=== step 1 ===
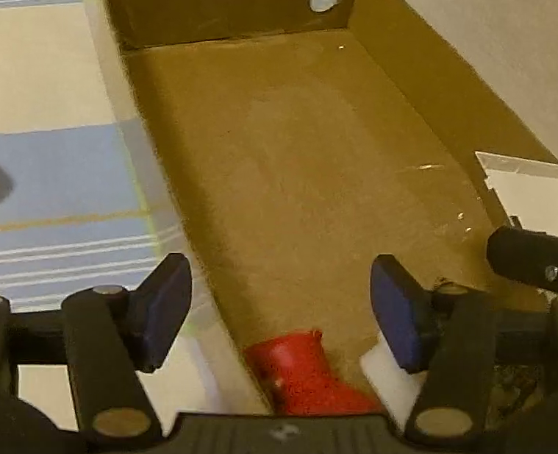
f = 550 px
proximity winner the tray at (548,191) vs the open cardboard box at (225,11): The tray
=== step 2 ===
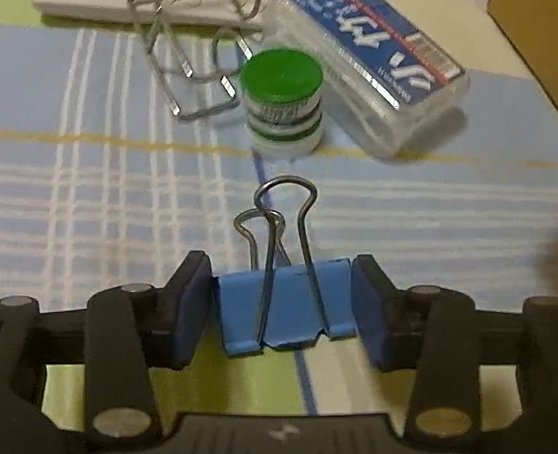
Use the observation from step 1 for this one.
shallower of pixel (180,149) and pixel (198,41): Pixel (180,149)
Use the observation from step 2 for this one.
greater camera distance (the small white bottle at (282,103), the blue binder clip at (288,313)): The small white bottle
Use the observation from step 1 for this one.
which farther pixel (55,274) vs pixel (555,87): Pixel (555,87)
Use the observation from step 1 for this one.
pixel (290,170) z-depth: 32.8 cm
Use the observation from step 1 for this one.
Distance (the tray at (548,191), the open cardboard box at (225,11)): 25.6 cm
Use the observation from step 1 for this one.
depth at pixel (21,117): 31.2 cm
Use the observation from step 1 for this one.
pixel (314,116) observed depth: 36.1 cm
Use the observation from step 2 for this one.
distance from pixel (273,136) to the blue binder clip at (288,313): 7.3 cm
